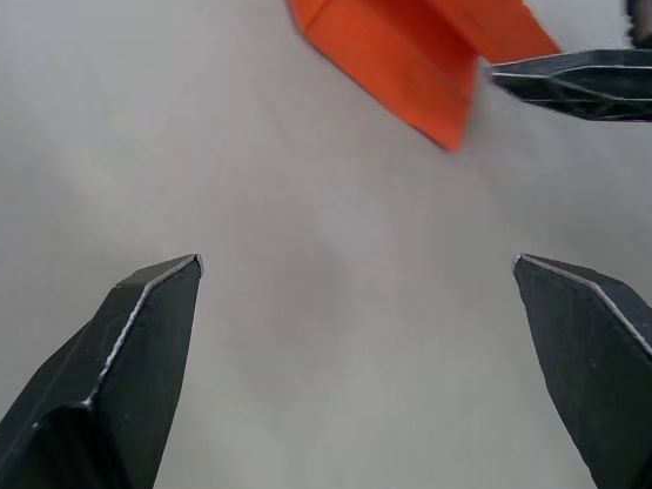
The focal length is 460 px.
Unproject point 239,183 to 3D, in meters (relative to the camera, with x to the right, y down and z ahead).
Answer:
(-0.028, -0.020, 0.150)

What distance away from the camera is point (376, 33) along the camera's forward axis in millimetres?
196

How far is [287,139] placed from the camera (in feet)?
0.538

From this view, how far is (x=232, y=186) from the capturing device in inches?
5.84

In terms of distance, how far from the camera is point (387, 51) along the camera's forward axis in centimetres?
19.7

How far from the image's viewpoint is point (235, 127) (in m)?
0.156

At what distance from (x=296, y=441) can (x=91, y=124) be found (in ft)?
0.363

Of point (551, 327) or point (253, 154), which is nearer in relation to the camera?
point (551, 327)

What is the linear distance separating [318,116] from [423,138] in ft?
0.165

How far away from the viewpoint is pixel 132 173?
0.445ft

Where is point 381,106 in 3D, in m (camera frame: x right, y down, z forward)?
(0.023, -0.057, 0.191)

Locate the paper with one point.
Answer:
(400,26)

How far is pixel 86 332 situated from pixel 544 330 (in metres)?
0.079

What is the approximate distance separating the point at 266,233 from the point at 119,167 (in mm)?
48

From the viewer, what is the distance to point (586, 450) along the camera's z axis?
74 mm

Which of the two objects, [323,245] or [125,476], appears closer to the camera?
[125,476]

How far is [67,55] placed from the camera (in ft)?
0.453

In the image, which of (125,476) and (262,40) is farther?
(262,40)
